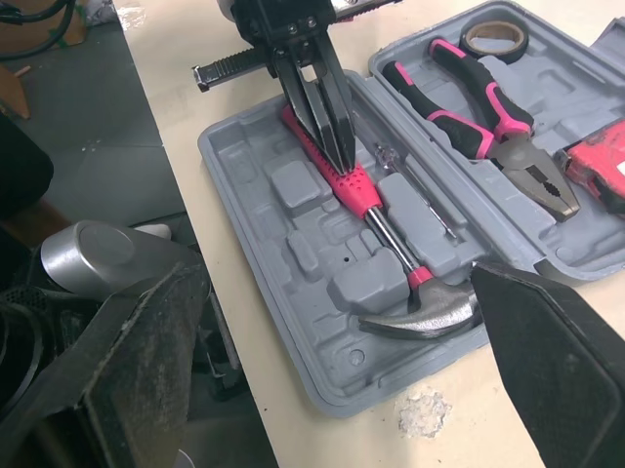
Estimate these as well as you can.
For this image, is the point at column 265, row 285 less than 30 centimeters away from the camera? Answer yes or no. yes
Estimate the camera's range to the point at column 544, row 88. Around 25.4 centimeters.
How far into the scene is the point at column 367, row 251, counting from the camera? 21.3 centimeters.
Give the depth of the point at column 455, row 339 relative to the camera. 17.7 centimeters.
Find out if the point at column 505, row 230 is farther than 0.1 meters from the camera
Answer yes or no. yes
